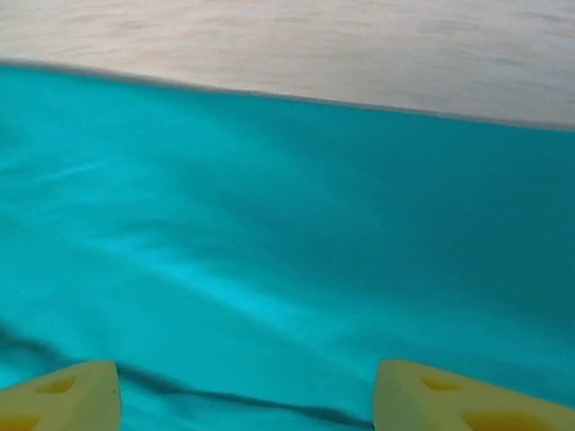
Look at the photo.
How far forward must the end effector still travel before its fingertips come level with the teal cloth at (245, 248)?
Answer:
~4.3 in
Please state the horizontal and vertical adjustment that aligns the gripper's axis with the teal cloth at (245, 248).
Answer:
right 0.1 in and down 1.5 in
